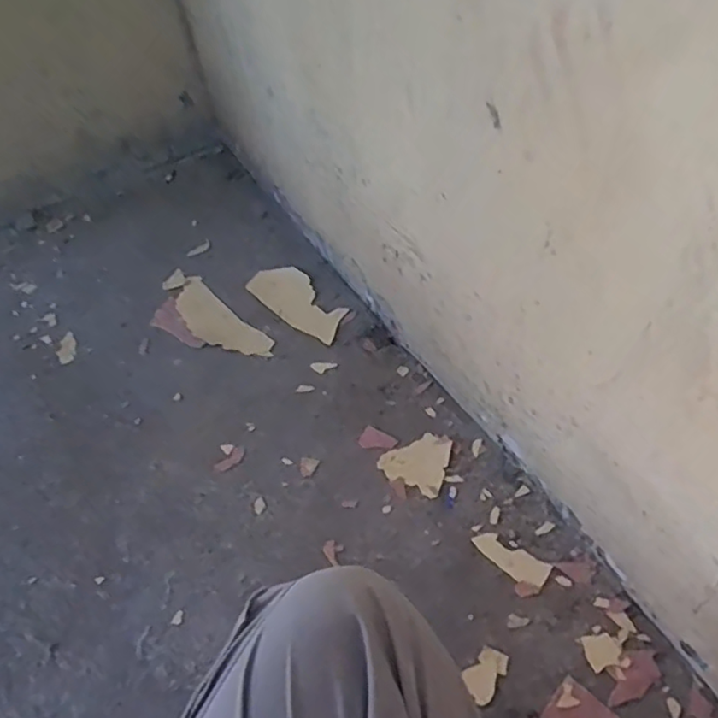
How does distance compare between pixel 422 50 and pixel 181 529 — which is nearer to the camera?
pixel 422 50

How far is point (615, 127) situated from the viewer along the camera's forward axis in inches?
15.39

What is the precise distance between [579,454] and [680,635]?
0.648 feet

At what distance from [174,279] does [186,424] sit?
0.28 m

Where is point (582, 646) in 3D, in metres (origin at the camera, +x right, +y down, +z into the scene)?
(0.221, 0.285, 0.639)

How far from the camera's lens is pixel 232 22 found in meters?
0.83

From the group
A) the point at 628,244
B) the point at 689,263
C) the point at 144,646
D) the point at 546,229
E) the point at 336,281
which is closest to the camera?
the point at 689,263

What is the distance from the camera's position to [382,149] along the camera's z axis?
0.69 metres

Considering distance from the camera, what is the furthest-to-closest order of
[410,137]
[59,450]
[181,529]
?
[59,450] → [181,529] → [410,137]

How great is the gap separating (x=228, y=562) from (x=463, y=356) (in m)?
0.36

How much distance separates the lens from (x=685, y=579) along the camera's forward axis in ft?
1.83

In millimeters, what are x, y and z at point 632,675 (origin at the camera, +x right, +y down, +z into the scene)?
(263, 305, 621)

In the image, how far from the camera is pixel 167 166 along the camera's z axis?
1224 millimetres

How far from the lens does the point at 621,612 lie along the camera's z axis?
0.66 meters

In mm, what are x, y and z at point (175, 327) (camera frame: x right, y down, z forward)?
(-280, -48, 986)

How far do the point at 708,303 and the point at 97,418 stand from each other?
763 mm

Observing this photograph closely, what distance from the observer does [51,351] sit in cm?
97.5

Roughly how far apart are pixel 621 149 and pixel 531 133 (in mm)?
81

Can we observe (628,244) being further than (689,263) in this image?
Yes

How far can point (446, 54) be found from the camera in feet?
1.64

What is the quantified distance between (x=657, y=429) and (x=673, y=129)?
240 millimetres

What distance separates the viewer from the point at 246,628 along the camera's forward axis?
0.49m

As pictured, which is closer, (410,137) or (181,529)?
(410,137)
